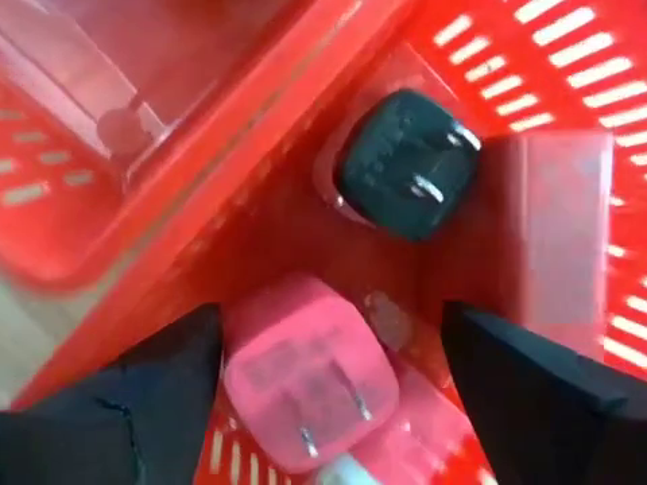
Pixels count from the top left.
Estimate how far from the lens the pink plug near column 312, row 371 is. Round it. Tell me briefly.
The pink plug near column 312, row 371 is at a depth of 4 inches.
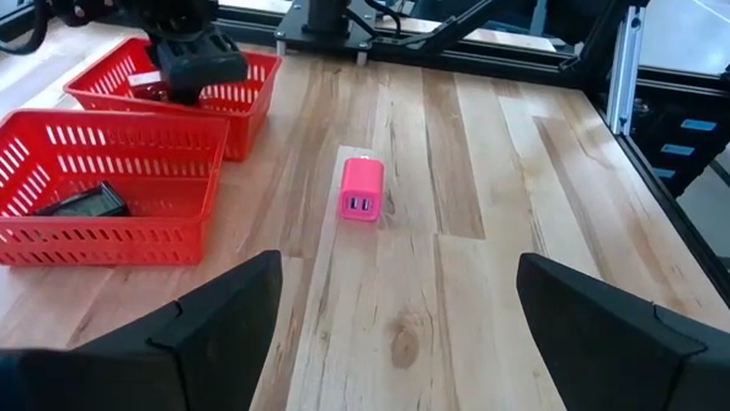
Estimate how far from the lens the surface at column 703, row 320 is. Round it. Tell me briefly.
The surface at column 703, row 320 is at a depth of 11 inches.
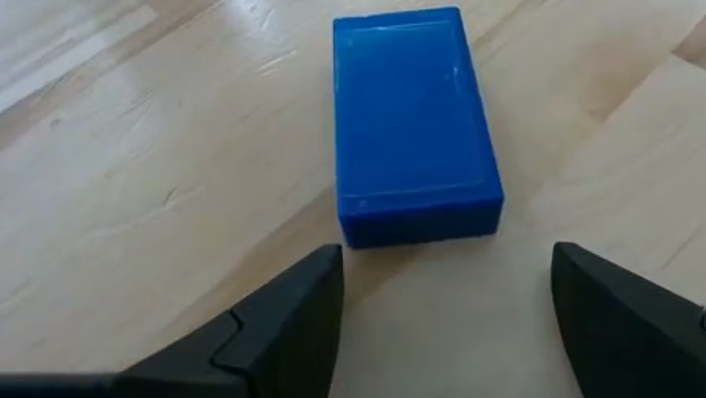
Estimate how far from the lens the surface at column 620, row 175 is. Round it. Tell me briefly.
The surface at column 620, row 175 is at a depth of 5 inches.
